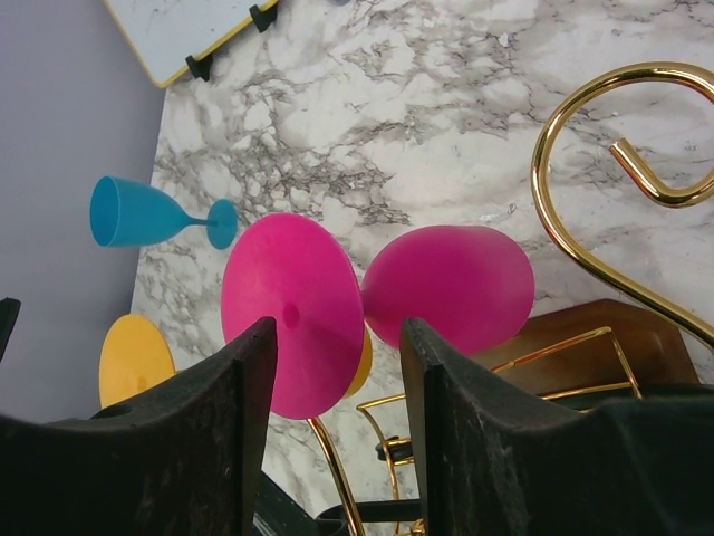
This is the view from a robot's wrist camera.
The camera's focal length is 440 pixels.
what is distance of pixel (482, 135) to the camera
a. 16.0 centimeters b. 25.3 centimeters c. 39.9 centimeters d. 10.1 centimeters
c
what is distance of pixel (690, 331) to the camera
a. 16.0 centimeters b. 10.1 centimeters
b
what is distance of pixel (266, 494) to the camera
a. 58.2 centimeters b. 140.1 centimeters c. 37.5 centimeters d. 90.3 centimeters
a
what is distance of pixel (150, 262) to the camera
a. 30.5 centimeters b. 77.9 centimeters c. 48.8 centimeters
b
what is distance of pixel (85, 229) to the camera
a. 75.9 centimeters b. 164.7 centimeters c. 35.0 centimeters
a
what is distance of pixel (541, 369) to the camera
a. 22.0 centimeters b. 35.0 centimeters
b
